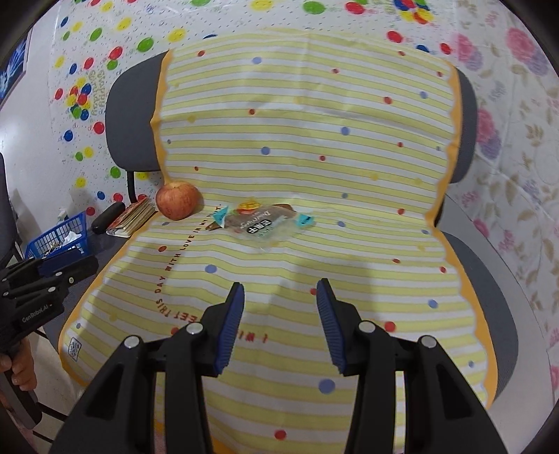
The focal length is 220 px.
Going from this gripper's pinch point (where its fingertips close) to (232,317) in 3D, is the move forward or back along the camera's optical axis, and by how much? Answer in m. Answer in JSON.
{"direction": "back", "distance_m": 0.037}

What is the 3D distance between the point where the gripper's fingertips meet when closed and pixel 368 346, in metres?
0.071

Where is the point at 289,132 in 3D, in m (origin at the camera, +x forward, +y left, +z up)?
(0.320, -0.017, 0.167)

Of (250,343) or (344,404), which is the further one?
(250,343)

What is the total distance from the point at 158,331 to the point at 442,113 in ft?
1.732

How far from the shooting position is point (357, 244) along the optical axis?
1.024ft

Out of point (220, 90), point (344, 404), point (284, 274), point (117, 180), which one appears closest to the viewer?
point (344, 404)

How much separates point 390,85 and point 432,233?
0.909 feet

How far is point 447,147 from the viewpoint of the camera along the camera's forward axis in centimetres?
27.5

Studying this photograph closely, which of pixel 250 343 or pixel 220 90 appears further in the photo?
pixel 220 90

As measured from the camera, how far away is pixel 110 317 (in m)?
0.197

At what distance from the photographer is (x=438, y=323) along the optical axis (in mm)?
190

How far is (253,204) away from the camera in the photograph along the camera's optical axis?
36.8 cm

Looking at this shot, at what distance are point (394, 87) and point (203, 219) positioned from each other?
16.28 inches

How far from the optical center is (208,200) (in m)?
0.411

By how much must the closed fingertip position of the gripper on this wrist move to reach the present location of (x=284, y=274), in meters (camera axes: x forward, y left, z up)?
(0.128, -0.006, -0.010)

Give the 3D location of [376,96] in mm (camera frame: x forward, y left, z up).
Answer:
(272, -159, 227)

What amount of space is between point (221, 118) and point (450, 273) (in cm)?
44.2

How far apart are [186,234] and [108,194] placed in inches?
21.13

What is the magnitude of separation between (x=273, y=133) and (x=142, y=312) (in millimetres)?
322

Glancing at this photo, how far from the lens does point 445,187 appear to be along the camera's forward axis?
0.316 meters

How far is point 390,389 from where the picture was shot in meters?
0.045

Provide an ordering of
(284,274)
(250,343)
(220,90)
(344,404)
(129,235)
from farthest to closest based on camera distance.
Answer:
(129,235) → (220,90) → (284,274) → (250,343) → (344,404)

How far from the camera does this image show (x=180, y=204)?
1.164 ft

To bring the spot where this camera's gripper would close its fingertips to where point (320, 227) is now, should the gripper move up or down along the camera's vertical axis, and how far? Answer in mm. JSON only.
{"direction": "up", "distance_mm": 50}

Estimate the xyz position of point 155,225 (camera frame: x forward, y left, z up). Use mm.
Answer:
(368, 238, 20)
